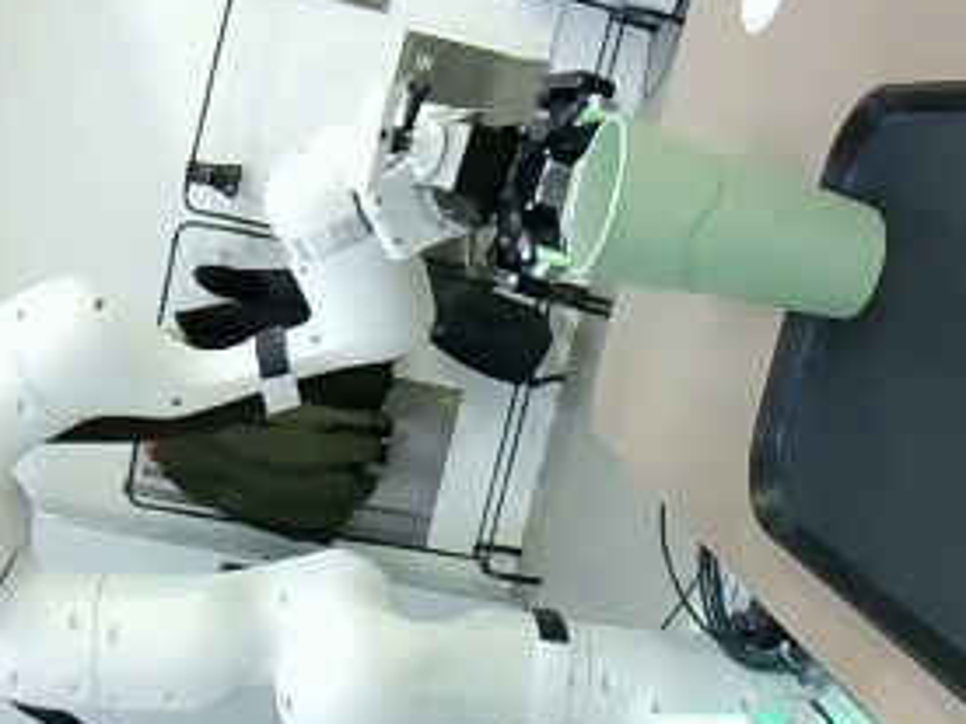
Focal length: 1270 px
1. Which half of the frame is the worse place to drop a tool that must not touch the pale green cup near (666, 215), right or left?
right
2. Starting from the middle of the photo, should the arm slide left or right to avoid the black tray near (953, 435)?
left
